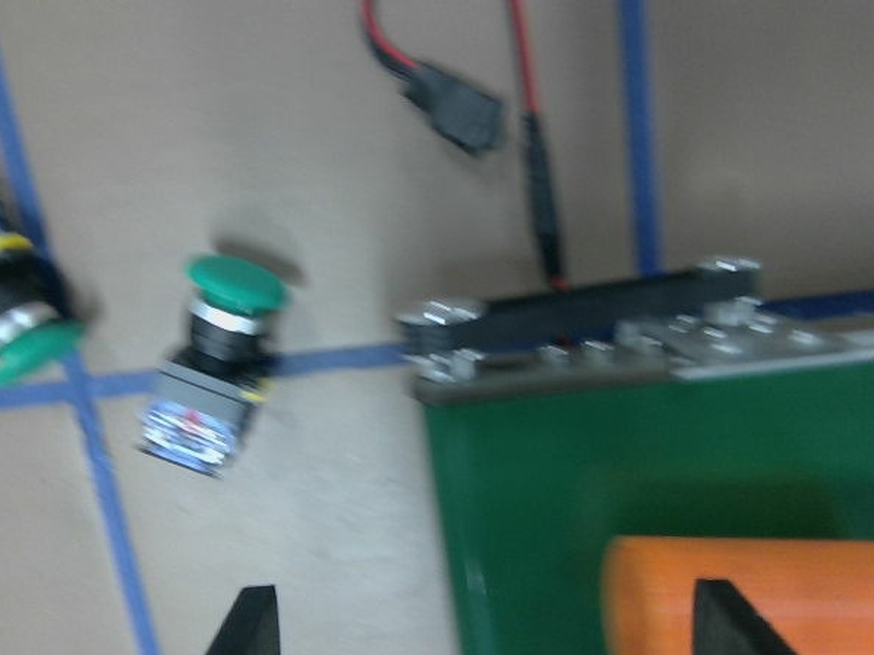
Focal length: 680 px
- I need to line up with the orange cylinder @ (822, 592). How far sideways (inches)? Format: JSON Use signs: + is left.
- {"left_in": -3.8}
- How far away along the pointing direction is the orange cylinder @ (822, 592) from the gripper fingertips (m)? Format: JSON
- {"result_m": 0.026}
